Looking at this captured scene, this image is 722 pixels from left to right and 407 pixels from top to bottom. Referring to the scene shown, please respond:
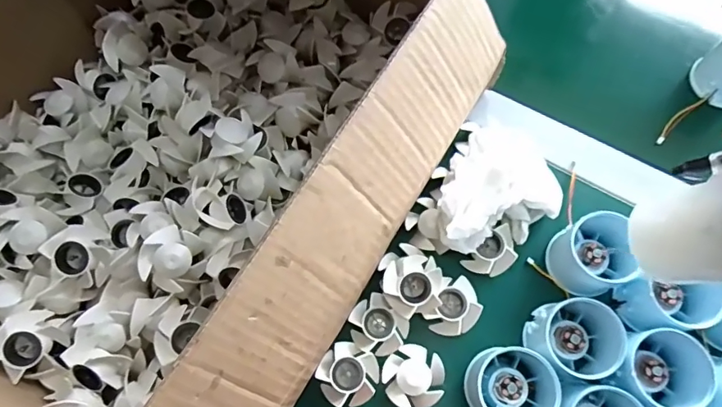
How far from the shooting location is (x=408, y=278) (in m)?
0.352

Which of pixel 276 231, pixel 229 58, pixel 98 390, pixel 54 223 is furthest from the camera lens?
pixel 229 58

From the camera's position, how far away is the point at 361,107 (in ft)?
0.984

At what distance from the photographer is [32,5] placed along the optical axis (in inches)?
14.65

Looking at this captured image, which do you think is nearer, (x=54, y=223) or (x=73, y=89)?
(x=54, y=223)

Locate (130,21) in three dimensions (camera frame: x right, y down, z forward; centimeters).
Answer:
(-19.9, -15.7, 41.6)

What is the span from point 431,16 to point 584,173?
190 mm

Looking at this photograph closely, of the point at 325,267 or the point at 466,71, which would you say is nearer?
the point at 325,267

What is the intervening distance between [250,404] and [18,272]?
21.6 centimetres

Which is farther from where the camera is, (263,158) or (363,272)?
(263,158)

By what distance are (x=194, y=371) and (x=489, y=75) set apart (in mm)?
298

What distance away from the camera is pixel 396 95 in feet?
1.031

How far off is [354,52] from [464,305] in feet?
0.737

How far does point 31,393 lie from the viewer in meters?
0.319

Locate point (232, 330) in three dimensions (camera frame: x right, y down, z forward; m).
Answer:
(-0.071, 0.070, 0.267)

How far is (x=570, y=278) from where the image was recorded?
14.70 inches

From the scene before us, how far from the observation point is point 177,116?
0.370 metres

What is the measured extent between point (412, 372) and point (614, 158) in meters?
0.250

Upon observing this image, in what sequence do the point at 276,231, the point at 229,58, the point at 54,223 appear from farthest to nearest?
the point at 229,58 → the point at 54,223 → the point at 276,231

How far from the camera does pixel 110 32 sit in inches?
15.66

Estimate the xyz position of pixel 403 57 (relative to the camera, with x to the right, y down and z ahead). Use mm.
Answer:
(28, -95, 313)

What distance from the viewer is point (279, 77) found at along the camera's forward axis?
39.0 cm

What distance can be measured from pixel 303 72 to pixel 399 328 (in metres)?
0.219
